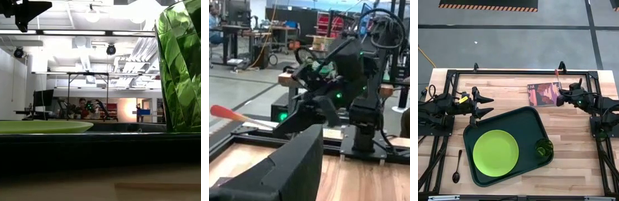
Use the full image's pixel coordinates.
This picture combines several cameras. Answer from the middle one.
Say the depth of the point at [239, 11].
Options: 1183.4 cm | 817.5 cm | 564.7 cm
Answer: 564.7 cm
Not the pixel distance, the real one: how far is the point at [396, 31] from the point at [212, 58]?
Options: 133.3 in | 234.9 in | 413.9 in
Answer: 234.9 in
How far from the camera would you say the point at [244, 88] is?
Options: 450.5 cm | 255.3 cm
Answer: 450.5 cm
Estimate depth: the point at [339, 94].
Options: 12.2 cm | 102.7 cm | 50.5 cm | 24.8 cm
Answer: 50.5 cm
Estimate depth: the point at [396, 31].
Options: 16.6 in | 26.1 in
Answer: 26.1 in
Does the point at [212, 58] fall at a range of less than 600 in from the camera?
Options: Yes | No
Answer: Yes
